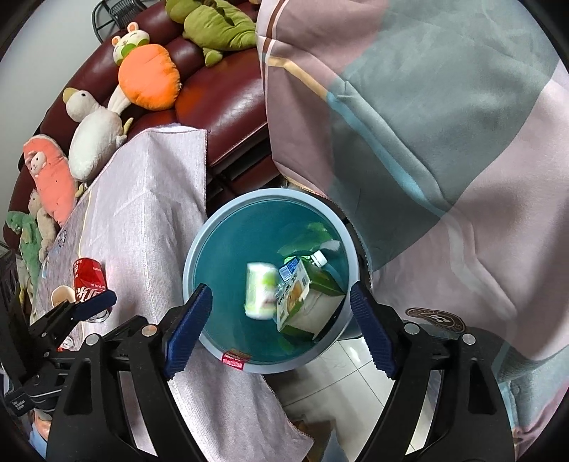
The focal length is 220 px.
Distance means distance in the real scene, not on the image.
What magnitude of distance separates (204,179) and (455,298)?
49.2cm

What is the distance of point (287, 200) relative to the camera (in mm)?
290

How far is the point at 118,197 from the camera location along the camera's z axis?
0.335m

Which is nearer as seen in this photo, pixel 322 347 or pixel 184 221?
pixel 322 347

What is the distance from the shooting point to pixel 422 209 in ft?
0.451

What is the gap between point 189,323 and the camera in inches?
3.22

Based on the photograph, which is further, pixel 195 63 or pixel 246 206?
pixel 195 63

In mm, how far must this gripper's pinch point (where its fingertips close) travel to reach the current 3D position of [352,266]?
115

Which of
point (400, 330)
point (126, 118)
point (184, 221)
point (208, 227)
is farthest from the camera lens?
point (126, 118)

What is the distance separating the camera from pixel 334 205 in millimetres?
358

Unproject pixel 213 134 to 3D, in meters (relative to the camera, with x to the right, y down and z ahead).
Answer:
(-0.162, -0.227, 0.468)

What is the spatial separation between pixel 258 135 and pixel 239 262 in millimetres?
323

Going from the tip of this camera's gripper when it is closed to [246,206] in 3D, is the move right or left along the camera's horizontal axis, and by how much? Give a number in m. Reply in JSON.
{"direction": "left", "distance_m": 0.051}

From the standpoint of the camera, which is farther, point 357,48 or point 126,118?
point 126,118

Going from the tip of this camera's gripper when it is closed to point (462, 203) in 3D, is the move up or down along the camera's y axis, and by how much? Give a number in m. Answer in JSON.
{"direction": "up", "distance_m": 0.052}

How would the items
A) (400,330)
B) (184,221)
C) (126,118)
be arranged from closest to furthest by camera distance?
(400,330) < (184,221) < (126,118)

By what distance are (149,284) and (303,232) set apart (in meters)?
0.256

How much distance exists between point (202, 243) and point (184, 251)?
4.3cm

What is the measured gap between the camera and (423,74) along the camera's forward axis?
0.316 feet

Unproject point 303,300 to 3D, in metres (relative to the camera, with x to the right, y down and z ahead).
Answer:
(0.031, 0.098, 0.292)

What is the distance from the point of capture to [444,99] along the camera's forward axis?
87 mm

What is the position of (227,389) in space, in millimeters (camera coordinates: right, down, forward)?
(-69, 205, 219)

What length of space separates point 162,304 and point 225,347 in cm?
9.6

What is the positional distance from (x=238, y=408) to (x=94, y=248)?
380mm

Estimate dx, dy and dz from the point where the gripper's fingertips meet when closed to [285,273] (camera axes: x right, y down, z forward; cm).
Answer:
(0.7, 4.5, 27.3)

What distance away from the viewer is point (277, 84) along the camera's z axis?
0.255 metres

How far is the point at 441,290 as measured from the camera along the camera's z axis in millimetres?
141
